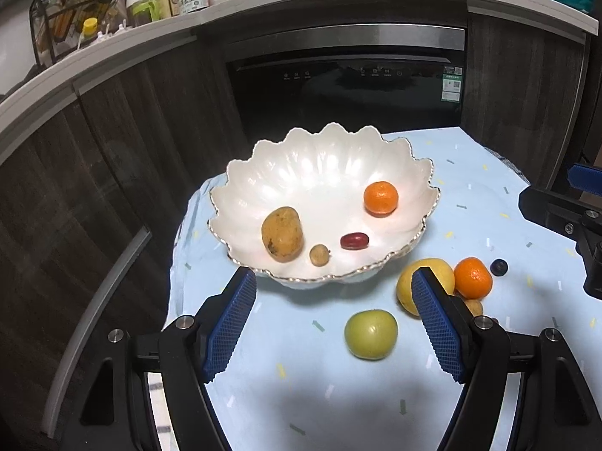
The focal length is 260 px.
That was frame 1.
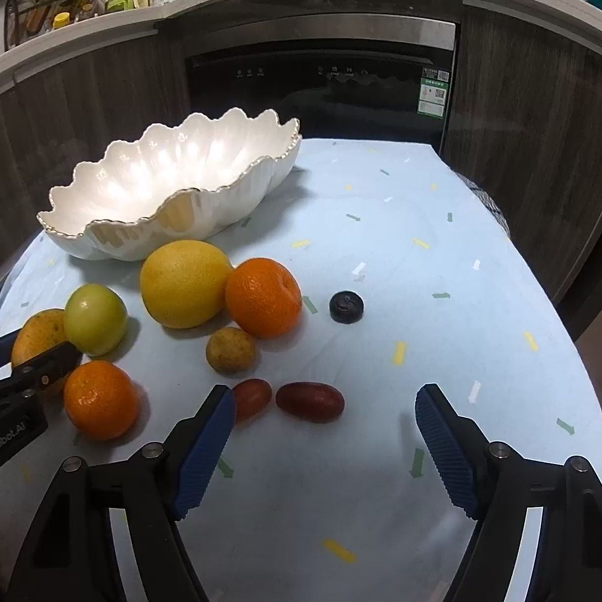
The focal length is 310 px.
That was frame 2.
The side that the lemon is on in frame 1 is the right.
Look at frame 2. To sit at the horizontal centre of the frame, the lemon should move right.
